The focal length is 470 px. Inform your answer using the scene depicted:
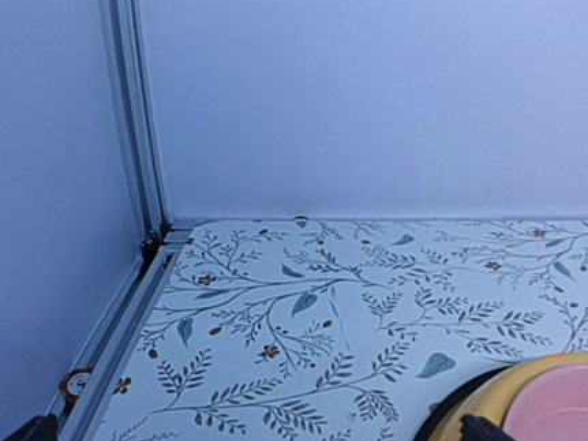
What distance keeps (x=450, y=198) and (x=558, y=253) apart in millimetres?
136

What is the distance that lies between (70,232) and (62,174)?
5.2cm

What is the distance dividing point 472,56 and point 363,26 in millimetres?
115

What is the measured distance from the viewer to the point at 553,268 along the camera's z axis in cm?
39.2

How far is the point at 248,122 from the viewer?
1.563ft

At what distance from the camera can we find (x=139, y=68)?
1.471ft

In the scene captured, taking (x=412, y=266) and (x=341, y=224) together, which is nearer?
(x=412, y=266)

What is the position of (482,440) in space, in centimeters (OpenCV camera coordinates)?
(4.0, 4.5, 8.5)

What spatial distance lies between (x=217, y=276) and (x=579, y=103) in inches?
16.64

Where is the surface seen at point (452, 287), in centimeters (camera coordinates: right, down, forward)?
(13.5, 5.7, 37.9)

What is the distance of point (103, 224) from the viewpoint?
429mm

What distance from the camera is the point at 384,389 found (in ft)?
0.939

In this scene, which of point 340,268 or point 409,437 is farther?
point 340,268

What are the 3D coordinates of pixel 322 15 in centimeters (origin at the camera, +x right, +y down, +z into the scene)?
(3.0, -19.8, 42.2)

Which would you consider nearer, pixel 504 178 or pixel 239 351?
pixel 239 351

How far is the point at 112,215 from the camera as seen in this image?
0.448 meters

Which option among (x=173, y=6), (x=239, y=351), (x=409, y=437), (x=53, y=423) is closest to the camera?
(x=53, y=423)

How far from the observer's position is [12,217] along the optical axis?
0.937ft

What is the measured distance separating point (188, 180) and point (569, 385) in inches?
16.58

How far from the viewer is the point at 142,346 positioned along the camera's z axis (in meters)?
0.327

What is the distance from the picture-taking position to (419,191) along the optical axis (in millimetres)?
498

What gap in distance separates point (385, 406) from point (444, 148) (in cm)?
29.5

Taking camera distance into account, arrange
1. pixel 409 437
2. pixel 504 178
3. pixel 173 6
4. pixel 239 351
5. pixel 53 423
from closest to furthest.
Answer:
1. pixel 53 423
2. pixel 409 437
3. pixel 239 351
4. pixel 173 6
5. pixel 504 178
